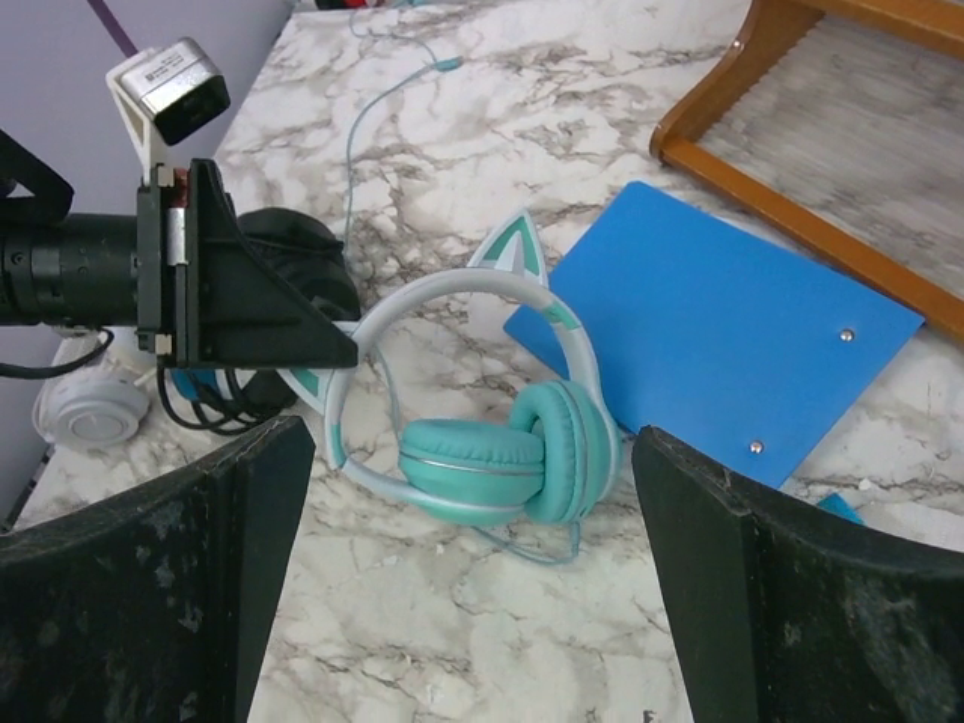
Prompt: What's the lateral misalignment of the cat ear at column 509, row 249 relative to the jaws? Use a full sentence.
Response: With respect to the gripper tips, the lateral displacement of the cat ear at column 509, row 249 is 2 centimetres right.

Prompt: how far forward must the claw go to be level with the cat ear at column 509, row 249
Use a full sentence.
Response: For the fingertips to be even with the cat ear at column 509, row 249, the arm must advance 21 centimetres.

